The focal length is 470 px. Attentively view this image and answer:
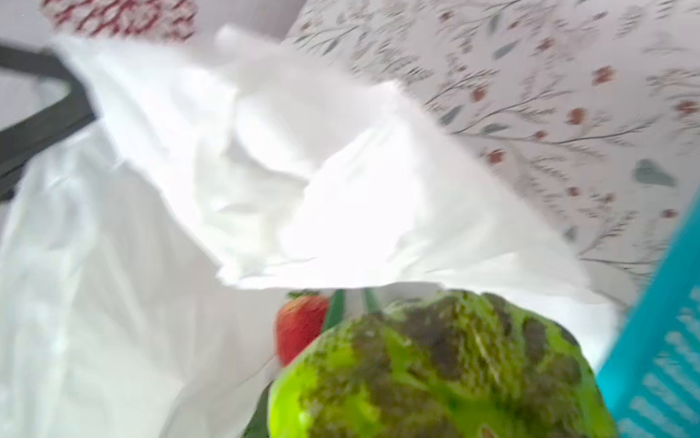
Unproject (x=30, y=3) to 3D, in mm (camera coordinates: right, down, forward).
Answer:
(-352, -232, 623)

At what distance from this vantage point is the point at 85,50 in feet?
0.674

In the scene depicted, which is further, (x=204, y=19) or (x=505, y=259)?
(x=204, y=19)

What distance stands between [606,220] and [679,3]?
0.618 feet

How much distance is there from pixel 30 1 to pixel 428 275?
64.3 centimetres

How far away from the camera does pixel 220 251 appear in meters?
0.193

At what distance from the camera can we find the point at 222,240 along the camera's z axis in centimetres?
19.2

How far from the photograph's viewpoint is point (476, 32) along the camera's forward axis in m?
0.464

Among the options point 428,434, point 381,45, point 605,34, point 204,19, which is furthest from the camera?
point 204,19

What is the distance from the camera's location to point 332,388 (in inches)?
3.07

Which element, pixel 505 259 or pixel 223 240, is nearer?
pixel 505 259

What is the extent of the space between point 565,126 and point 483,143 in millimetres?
74

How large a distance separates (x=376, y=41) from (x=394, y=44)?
0.108 ft

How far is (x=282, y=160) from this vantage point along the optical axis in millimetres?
178

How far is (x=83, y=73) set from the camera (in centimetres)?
20.7

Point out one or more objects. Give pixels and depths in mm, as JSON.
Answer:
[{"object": "strawberry", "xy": [300, 324], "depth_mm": 372}]

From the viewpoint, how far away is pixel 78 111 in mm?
210

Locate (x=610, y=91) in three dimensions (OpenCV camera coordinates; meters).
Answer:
(0.212, -0.097, 0.341)
